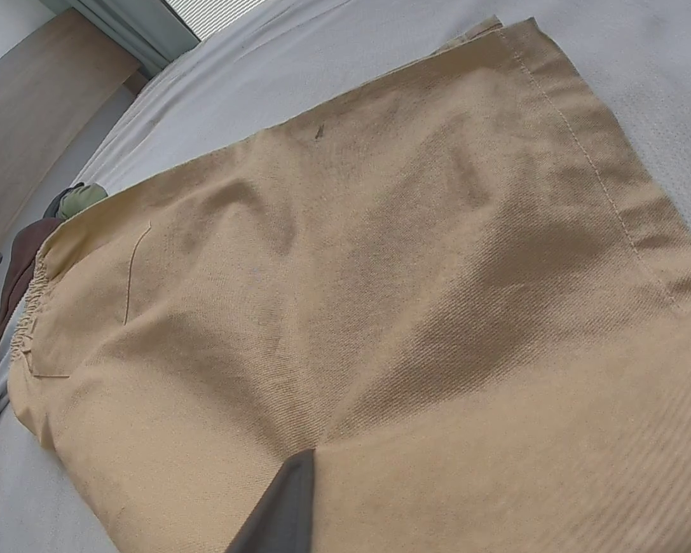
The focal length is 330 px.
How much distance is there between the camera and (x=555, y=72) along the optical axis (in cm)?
12.0

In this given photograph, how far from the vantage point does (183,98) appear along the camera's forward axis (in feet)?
1.637

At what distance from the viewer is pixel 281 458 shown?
10.9cm

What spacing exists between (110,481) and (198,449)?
49 millimetres

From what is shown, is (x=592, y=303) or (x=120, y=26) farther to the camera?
(x=120, y=26)

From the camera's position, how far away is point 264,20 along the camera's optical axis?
22.85 inches

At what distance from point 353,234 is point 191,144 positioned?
28.7 centimetres

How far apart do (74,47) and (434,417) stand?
4.947ft

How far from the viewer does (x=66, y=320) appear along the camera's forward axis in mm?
217

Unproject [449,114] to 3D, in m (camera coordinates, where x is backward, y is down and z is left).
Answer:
(-0.142, -0.074, -0.049)

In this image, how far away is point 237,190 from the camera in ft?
0.582

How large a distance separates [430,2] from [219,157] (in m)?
0.238

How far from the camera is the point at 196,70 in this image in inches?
24.26

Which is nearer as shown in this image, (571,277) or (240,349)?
(571,277)

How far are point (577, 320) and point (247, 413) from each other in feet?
0.400

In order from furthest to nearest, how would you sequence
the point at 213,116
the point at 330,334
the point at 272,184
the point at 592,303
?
the point at 213,116
the point at 272,184
the point at 330,334
the point at 592,303

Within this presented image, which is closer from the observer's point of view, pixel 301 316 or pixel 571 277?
pixel 571 277

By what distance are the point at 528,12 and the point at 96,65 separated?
4.597 feet

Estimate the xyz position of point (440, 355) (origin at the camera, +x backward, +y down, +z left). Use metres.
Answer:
(-0.103, 0.025, -0.031)

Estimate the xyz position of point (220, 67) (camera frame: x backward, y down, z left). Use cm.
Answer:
(-48.3, -35.9, 20.8)

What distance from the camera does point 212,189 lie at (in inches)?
7.77

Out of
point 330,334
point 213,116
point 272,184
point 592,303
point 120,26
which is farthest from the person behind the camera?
point 120,26

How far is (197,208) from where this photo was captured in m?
0.193
